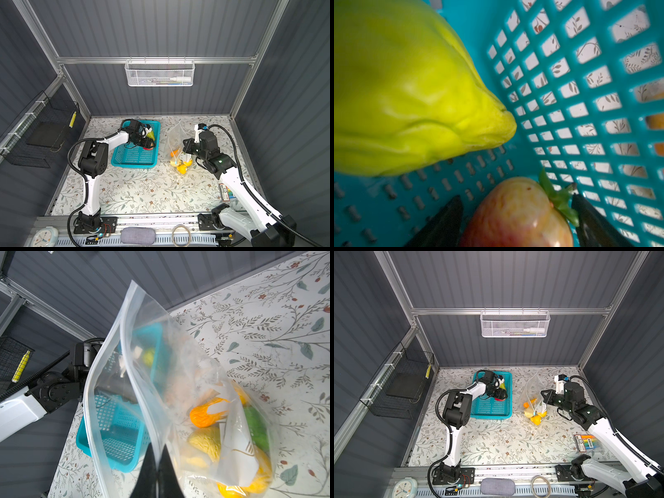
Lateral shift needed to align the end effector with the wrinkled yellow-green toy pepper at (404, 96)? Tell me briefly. Close to 1.3 in left.
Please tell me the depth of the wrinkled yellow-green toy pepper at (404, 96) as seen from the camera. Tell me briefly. Close to 1.6 in.
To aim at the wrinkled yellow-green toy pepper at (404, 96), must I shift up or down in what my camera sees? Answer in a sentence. Head up to aim at the wrinkled yellow-green toy pepper at (404, 96).
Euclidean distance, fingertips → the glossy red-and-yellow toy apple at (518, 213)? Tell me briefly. Estimated at 1.0 in.
